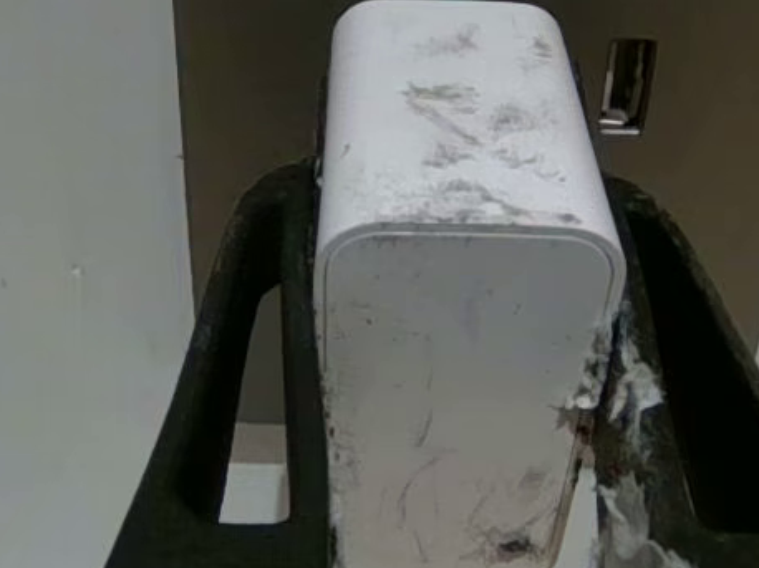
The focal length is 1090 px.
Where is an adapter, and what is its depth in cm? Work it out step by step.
Location: (459, 302)
Edge pixels: (315, 322), (612, 322)
Apparent size = 612 - 315 = 297 px
Real size ~ 2.8 cm
Depth = focal length * real size / apparent size = 1090 * 2.8 / 297 = 10.3 cm
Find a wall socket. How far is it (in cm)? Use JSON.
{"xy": [736, 20], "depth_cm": 14.7}
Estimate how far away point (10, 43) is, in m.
0.160
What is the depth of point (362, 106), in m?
0.110
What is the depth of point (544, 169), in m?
0.102
